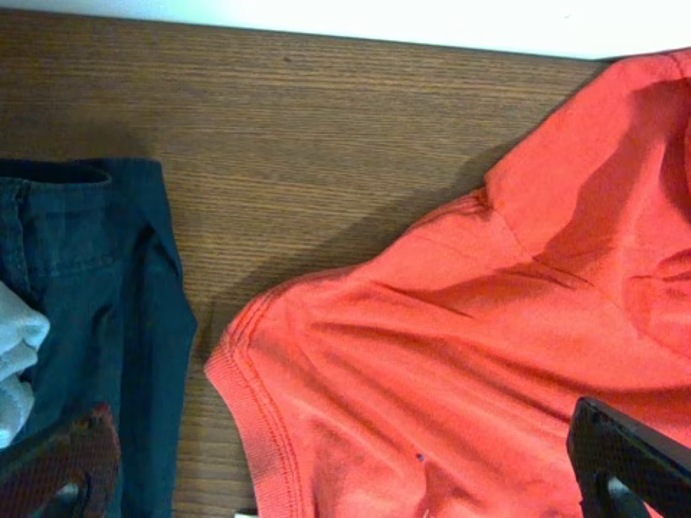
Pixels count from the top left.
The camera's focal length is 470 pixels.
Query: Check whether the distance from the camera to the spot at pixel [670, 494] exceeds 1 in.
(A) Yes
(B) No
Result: A
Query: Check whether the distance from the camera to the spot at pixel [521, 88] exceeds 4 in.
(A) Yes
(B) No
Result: A
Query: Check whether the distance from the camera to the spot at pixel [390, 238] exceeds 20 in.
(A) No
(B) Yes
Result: A
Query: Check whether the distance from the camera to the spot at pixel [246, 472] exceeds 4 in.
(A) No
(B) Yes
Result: B
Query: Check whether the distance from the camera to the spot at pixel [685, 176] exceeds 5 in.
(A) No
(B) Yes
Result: B
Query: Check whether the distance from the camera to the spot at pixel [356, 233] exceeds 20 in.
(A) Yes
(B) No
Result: B
